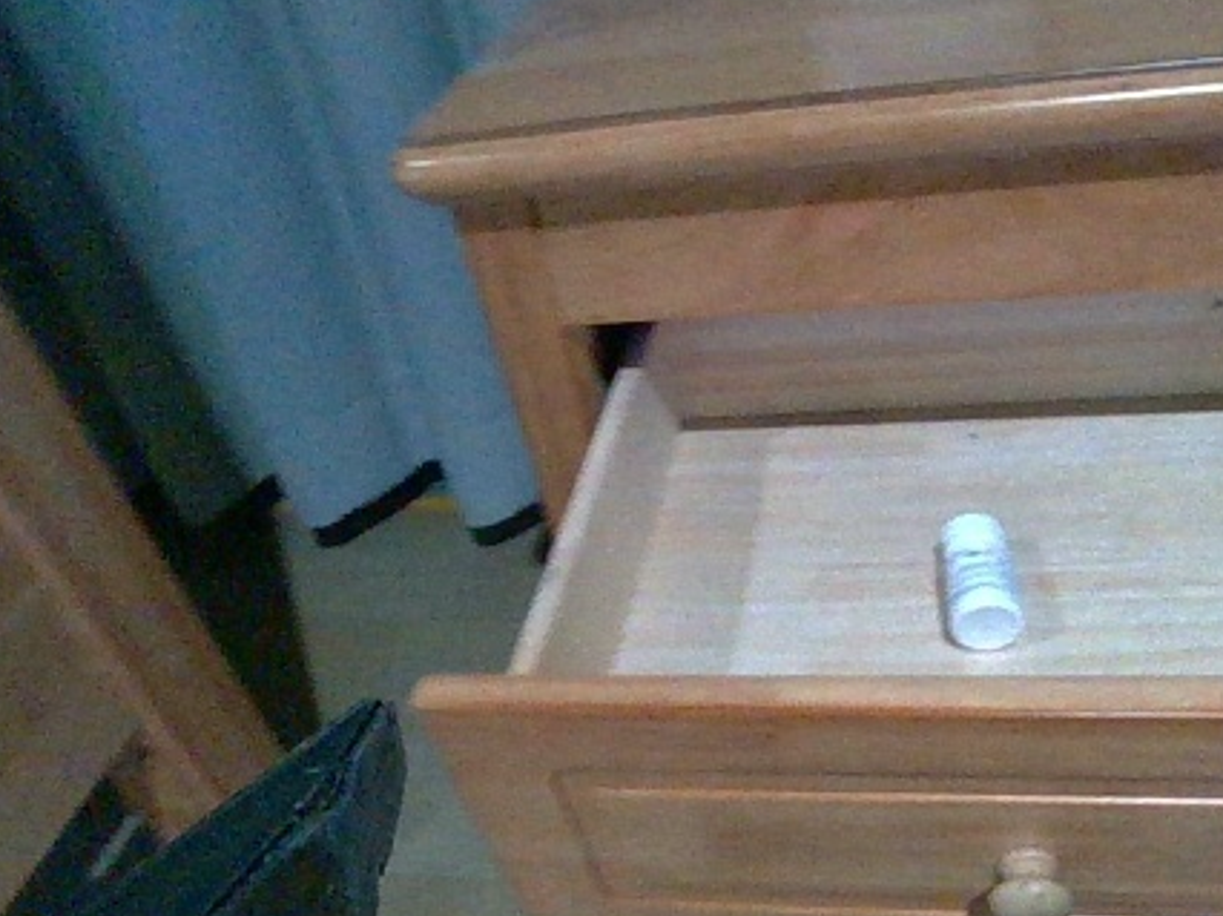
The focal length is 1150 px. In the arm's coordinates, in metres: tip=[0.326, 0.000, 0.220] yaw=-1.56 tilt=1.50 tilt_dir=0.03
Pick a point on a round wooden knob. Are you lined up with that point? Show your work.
Round wooden knob: at (1029, 903)
Spot straight below the gripper: below the image
Error right in the image ~ 0.048 m
Error up in the image ~ 0.151 m
Image right, in the arm's axes = (cos(yaw), sin(yaw)) = (cos(-1.56), sin(-1.56)) = (0.011, -1.000)
Image up, in the arm's axes = (-sin(yaw), cos(yaw)) = (1.000, 0.011)
Move = error right * image right + error up * image up = 0.048 * (0.011, -1.000) + 0.151 * (1.000, 0.011) = (0.152, -0.046) m
New position = tip + move = (0.326, 0.000) + (0.152, -0.046) = (0.478, -0.046) m
Distance to move = sqrt(0.152**2 + (-0.046)**2) = 0.159 m
Lined up (within 0.02 m)? 0.159 >= 0.02, so no
